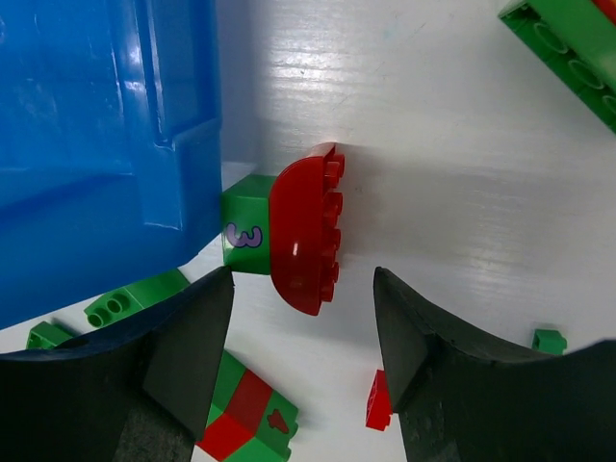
Suppose I rotate this shot 90° clockwise to make it portrait. Will the green brick near (x=244, y=199) sit higher or lower in the frame than the green lego near (x=122, y=302)?
[a] lower
[b] higher
[a]
A card covers exactly one half of the image, right or left. Which half must it be if the green lego near (x=122, y=302) is hidden?
[a] left
[b] right
[a]
